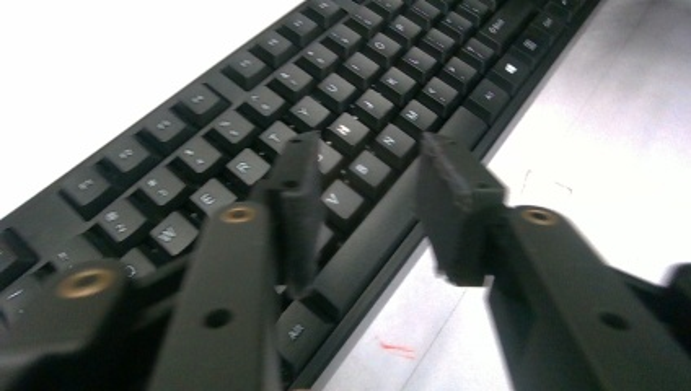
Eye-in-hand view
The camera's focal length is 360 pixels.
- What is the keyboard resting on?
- The keyboard is resting on a pale, whitish surface.
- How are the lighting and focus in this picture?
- The light is bright, with the upper left washed out to white, and the nearby gripper parts are blurry.
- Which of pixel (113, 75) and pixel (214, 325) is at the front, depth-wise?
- It's pixel (214, 325).
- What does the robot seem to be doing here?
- It seems to be holding its open gripper over a keyboard, perhaps to press a key or pick the keyboard up.
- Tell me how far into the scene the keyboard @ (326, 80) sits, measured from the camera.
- The depth is 16.6 cm.
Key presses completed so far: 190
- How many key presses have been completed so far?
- 190 key presses
